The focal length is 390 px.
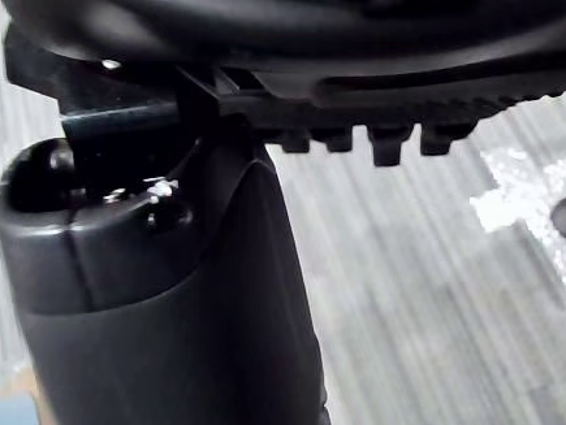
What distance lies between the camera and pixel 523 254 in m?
0.565

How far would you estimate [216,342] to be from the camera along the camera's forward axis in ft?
0.216

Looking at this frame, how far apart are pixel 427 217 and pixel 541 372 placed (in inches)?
10.83

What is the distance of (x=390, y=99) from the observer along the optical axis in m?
0.068

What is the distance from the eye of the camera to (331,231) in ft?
2.438

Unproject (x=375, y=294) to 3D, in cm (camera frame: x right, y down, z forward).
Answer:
(16.4, 14.5, 69.4)

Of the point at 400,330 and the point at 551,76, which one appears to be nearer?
the point at 551,76

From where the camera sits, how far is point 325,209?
2.470 feet

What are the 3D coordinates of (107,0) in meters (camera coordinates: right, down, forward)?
(-0.022, -0.027, 0.050)

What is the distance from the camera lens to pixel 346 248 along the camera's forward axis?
724mm

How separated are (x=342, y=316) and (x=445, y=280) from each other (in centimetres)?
20.3

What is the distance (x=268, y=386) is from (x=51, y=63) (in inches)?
2.68

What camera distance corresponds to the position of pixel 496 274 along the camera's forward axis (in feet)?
1.921

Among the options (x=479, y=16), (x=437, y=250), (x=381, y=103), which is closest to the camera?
(x=479, y=16)

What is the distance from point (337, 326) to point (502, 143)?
429 millimetres

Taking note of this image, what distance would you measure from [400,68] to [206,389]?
58 mm

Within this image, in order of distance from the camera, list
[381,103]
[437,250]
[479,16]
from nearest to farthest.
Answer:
[479,16], [381,103], [437,250]

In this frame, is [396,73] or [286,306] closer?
[396,73]

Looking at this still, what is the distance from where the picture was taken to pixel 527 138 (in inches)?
21.89

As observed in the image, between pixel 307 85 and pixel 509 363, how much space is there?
66.6 cm

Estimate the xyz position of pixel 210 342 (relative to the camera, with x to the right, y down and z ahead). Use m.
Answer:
(-0.011, 0.020, 0.065)

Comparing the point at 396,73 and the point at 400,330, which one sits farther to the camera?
the point at 400,330

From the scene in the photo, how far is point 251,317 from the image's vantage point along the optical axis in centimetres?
7.1
